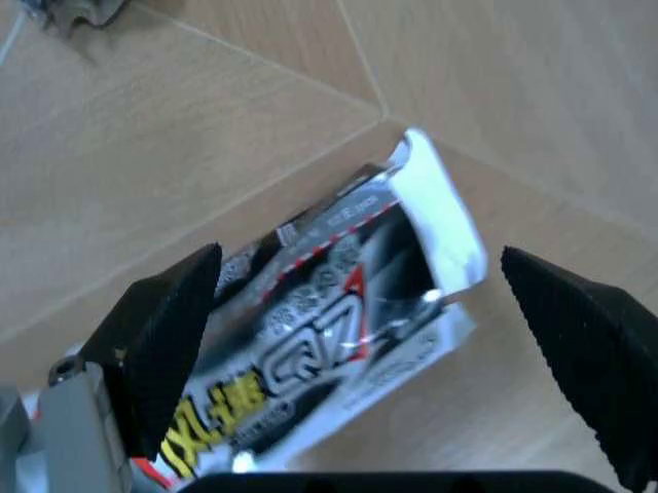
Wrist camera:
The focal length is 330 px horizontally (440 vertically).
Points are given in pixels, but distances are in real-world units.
As the crow flies, point x=340, y=166 to point x=30, y=313 is 17.6 cm.
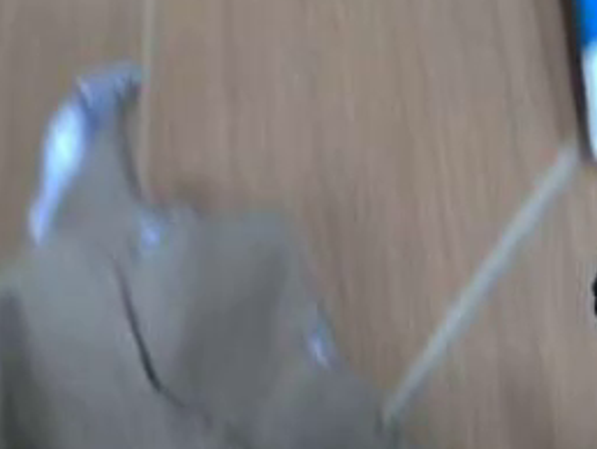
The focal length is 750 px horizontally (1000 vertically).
As the crow flies, point x=82, y=221 to point x=466, y=297 is 11.7 cm.
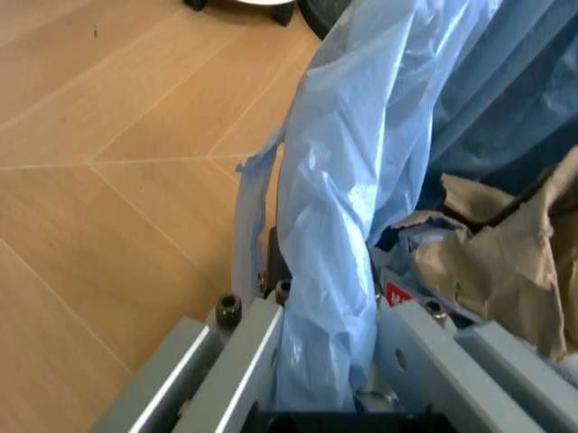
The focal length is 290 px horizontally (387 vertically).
As the crow flies, point x=154, y=337 to point x=105, y=396 is 7.4 cm.
